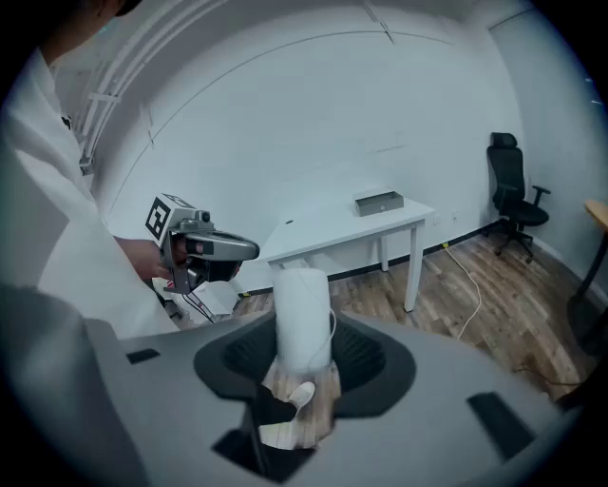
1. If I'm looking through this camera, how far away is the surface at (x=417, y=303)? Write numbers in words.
thirty-four inches
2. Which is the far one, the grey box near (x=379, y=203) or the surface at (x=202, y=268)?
the grey box near (x=379, y=203)
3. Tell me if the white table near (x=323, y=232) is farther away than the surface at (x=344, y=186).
no
